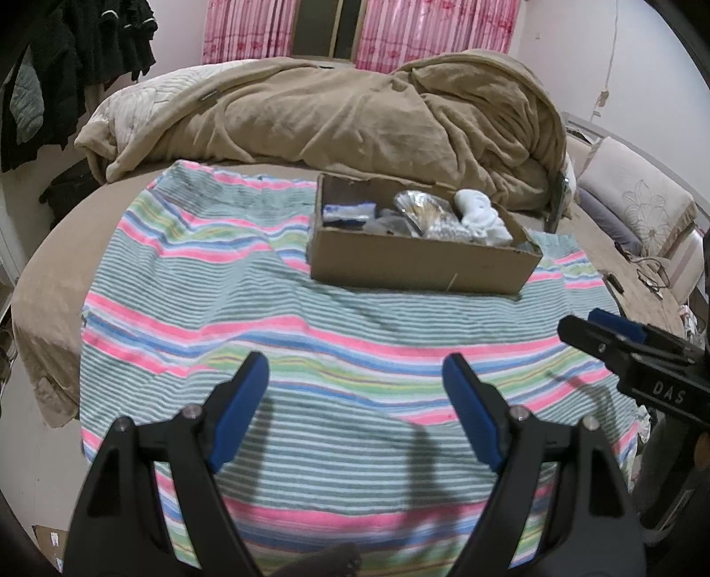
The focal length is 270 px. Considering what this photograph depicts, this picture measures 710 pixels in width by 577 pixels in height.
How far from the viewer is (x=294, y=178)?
48.4cm

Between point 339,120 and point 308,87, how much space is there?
16.2cm

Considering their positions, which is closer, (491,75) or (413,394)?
(413,394)

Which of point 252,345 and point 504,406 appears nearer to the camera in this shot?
point 504,406

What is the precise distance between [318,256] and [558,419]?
10.13 inches

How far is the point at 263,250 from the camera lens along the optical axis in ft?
0.866

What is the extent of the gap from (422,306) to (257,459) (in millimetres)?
196

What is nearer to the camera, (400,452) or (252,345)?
(400,452)

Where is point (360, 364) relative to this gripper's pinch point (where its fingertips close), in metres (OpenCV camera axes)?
(0.007, 0.026, 0.078)

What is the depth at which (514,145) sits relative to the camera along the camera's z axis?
0.498m

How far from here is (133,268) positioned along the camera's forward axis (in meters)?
0.216

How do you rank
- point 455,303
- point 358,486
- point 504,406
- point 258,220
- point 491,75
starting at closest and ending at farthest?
point 504,406
point 358,486
point 455,303
point 258,220
point 491,75

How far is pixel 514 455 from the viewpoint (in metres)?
0.054

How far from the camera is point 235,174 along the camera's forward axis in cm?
36.1

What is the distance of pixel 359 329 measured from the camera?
0.232m

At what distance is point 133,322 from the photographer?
0.643 feet

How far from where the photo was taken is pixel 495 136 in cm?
49.6

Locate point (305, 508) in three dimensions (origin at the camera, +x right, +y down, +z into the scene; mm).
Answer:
(-24, 114, 105)

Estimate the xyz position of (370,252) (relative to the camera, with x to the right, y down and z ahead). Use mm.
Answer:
(15, -30, 234)

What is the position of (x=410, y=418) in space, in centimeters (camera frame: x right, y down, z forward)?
(3.8, 8.6, 16.1)

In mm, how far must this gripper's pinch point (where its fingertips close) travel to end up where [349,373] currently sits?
73

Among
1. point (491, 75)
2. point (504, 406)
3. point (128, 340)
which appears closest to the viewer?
point (504, 406)

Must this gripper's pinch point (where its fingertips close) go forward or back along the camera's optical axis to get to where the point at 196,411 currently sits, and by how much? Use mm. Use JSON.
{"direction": "back", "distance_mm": 60}

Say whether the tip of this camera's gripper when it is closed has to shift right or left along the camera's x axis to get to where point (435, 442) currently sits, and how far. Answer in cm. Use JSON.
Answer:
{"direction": "right", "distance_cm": 4.8}

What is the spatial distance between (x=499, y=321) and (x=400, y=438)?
192 millimetres

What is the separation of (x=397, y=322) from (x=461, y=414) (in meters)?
0.151

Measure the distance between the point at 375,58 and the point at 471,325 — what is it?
112.46 inches
